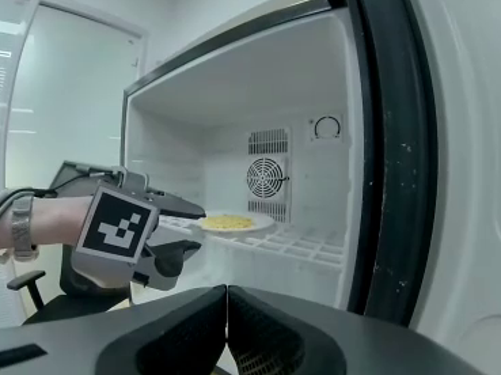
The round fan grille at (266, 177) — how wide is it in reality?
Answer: Maybe 7.9 centimetres.
